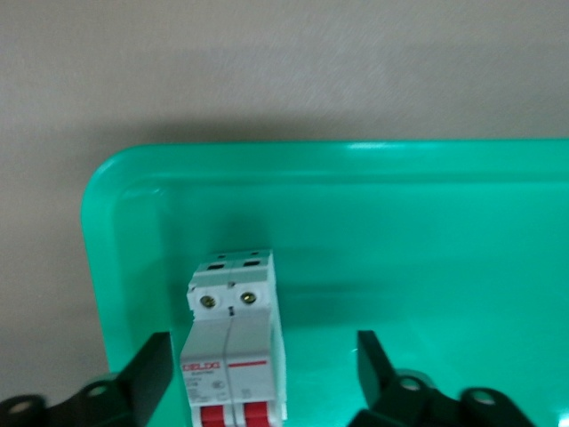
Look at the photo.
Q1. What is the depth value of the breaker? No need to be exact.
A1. 130 mm, roughly.

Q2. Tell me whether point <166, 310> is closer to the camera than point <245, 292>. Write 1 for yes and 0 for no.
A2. 0

